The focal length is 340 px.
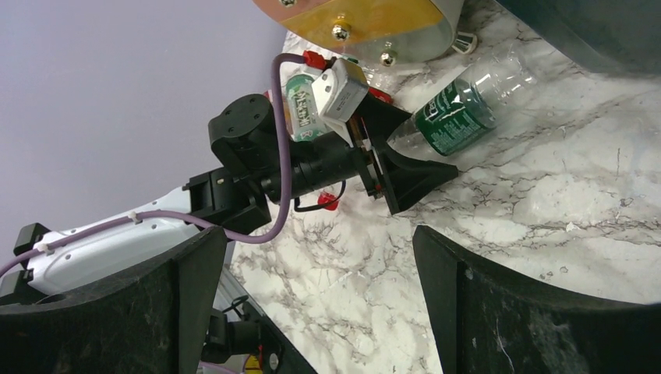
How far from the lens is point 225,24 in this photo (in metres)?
0.833

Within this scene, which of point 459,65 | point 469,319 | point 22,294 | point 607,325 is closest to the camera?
point 607,325

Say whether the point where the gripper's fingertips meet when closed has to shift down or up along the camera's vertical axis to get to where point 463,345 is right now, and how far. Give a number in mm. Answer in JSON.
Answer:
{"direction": "down", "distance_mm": 26}

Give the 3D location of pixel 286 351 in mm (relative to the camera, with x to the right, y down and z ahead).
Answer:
(-84, 292, 605)

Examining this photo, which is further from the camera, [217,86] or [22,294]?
[217,86]

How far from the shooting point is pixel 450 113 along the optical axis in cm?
34.2

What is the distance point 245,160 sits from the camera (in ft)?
1.103

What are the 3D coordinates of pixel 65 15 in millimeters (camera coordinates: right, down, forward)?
(-535, -349, 669)

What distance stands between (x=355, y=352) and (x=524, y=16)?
0.434 metres

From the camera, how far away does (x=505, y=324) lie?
72mm

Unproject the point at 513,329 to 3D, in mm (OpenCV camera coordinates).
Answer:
(37, 29, 69)

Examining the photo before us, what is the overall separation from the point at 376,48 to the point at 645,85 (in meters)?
0.273

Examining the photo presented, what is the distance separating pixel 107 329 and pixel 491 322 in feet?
0.279

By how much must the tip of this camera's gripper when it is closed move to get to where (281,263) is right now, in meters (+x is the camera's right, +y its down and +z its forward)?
(-0.096, 0.131, 0.528)

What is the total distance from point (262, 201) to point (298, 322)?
315mm

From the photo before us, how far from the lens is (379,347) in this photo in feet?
1.429

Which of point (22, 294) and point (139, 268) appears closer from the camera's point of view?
point (139, 268)

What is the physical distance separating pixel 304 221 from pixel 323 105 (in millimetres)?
371

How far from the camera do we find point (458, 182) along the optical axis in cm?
38.8

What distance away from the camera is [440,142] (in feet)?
1.189

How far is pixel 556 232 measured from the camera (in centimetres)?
29.8

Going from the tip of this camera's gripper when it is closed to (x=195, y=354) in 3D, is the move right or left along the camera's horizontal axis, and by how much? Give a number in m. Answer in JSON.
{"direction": "left", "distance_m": 0.041}

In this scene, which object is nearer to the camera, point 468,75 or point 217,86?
point 468,75

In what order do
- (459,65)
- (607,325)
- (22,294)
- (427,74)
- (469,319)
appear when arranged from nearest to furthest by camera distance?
1. (607,325)
2. (469,319)
3. (22,294)
4. (459,65)
5. (427,74)

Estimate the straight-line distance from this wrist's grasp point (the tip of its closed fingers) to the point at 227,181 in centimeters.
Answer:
23.7

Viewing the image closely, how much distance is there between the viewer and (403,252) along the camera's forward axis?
434 millimetres

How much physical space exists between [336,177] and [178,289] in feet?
0.875
